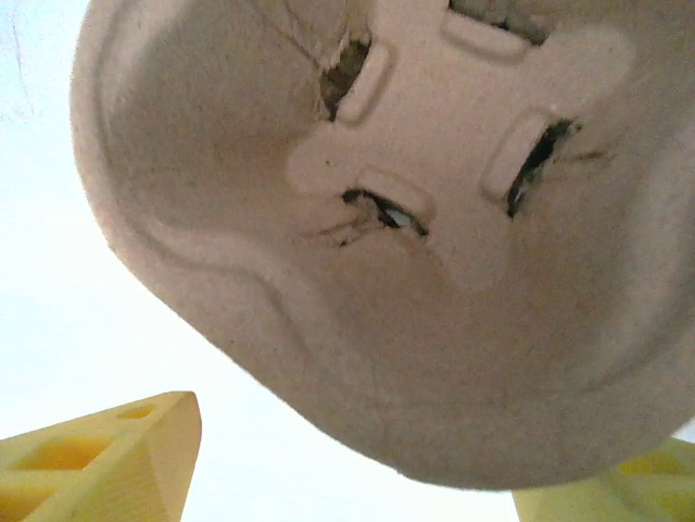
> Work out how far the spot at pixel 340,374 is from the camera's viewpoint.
6.1 centimetres
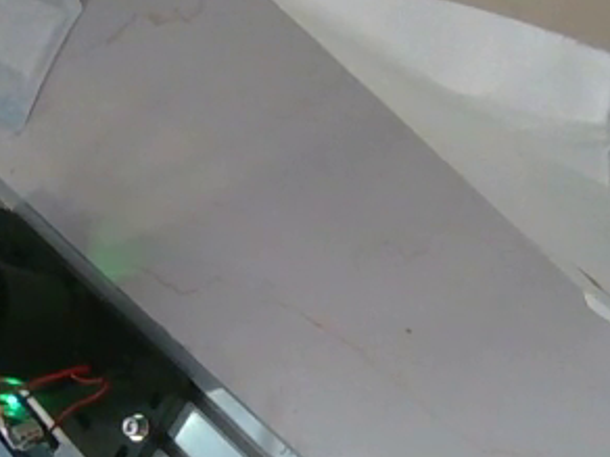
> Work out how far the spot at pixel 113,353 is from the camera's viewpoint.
43.7 centimetres
